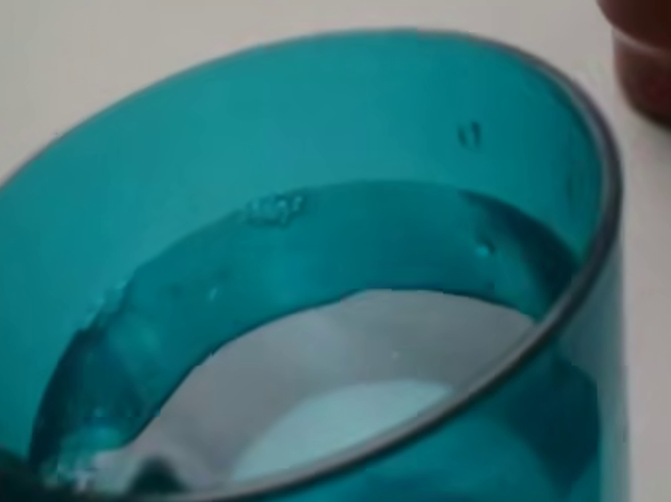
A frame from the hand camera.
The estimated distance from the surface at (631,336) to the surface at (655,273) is 1.7 centimetres.
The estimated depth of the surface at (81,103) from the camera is 30.9 centimetres.
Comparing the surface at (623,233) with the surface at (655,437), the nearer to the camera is the surface at (655,437).
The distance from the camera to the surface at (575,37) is 26.3 centimetres.
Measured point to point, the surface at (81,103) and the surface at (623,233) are 17.9 centimetres apart.
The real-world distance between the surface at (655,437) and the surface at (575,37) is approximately 13.0 centimetres.
